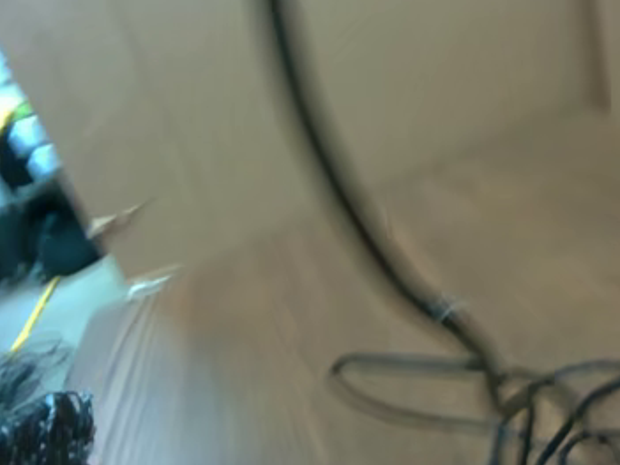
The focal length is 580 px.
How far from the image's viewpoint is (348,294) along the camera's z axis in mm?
637

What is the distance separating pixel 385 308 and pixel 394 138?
32.5cm

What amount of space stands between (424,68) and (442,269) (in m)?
0.326

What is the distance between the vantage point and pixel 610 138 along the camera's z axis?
731 mm

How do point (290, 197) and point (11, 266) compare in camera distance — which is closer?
point (290, 197)

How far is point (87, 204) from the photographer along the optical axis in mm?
808

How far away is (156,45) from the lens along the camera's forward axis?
2.389 feet

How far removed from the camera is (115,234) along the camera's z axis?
831 mm

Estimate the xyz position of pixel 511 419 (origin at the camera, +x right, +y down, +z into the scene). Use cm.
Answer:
(14.6, 13.6, 40.3)

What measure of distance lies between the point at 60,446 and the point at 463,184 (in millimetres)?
734

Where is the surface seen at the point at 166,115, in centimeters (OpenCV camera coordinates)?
(-18.2, -15.2, 76.6)

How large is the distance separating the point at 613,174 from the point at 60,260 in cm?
357.3

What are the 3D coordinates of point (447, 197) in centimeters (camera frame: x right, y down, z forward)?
(18.7, -4.8, 75.8)

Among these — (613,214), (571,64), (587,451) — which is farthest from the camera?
(571,64)

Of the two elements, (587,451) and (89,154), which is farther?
(89,154)

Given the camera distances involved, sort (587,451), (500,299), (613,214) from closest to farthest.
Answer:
(587,451) < (500,299) < (613,214)

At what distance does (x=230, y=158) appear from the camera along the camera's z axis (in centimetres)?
80.2

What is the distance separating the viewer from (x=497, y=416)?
1.349ft

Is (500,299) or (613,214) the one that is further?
(613,214)

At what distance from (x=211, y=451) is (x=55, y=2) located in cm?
53.6

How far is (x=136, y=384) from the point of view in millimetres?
635

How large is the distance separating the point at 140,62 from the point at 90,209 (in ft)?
0.698

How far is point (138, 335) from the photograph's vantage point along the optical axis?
2.398 ft
